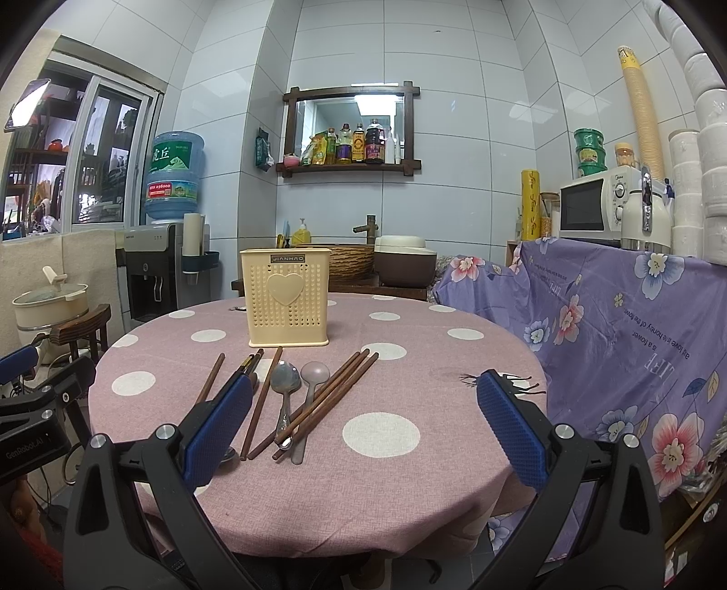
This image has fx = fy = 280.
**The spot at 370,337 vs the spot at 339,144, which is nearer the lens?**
spot at 370,337

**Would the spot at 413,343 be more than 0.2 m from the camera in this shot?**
Yes.

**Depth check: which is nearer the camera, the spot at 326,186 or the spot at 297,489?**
spot at 297,489

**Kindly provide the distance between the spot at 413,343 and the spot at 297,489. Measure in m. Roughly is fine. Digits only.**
0.3

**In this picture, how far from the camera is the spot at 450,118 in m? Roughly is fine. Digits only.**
1.3

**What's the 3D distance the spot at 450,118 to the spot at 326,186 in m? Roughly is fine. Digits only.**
0.8

